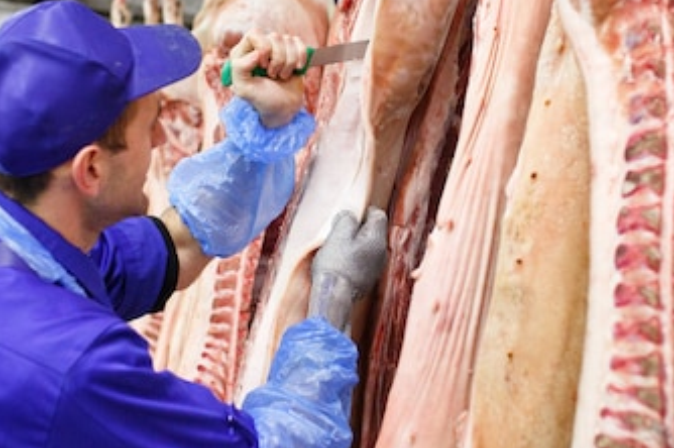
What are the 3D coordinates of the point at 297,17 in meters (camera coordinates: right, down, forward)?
(-0.08, -0.41, 2.54)

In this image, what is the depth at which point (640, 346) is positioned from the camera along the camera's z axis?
1245 millimetres

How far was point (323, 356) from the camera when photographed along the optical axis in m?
1.93

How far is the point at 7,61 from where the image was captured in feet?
6.82

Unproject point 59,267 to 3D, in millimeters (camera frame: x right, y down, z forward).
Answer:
(-443, 69, 2075)

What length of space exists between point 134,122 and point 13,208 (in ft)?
0.81

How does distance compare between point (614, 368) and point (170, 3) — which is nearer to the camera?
point (614, 368)

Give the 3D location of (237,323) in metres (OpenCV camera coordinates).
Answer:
(-0.18, 0.18, 2.31)

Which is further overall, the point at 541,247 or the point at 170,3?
the point at 170,3

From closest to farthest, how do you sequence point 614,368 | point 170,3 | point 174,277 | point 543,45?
point 614,368 → point 543,45 → point 174,277 → point 170,3

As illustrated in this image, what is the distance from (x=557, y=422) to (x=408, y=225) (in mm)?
643

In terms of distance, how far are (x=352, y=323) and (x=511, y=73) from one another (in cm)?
53

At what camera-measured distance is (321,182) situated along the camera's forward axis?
85.2 inches

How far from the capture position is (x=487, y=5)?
178cm

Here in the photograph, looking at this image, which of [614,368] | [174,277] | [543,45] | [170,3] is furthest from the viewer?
[170,3]

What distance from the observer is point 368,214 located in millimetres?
2007

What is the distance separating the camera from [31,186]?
212 cm

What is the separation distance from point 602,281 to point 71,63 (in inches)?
41.9

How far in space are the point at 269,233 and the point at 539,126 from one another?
1.04m

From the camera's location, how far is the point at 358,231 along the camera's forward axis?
199cm

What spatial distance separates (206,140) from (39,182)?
684mm

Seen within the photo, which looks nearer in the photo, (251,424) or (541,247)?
(541,247)

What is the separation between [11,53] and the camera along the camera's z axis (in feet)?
6.81
